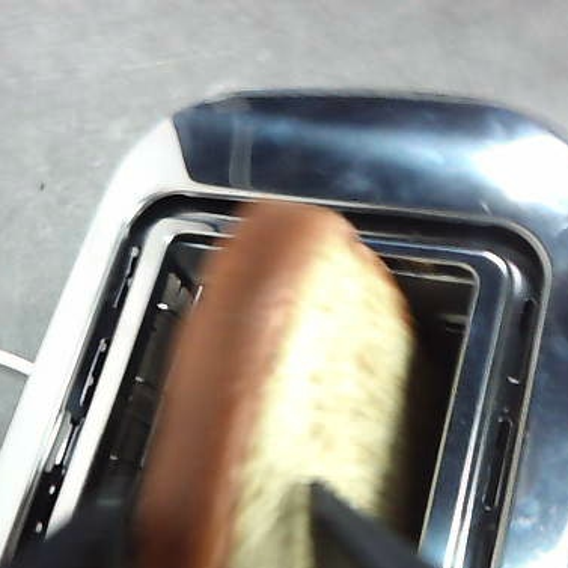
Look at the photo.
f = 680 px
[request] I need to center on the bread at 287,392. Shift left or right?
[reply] right
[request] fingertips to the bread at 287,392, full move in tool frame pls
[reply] right 0.5 inches, up 0.8 inches and forward 0.5 inches
